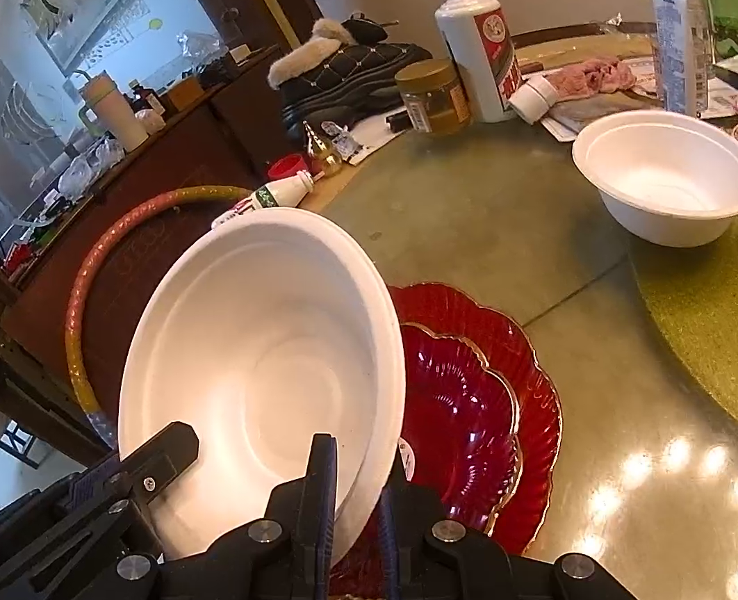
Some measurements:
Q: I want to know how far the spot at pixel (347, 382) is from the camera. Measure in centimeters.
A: ~15.7 centimeters.
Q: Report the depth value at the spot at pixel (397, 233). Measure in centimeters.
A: ~41.9 centimeters.
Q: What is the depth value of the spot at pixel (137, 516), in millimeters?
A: ~97 millimeters.
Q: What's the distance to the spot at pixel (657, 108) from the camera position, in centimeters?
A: ~36.1 centimeters.
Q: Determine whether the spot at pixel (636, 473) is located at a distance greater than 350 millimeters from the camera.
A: No.
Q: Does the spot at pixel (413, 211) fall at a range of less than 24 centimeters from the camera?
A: No.
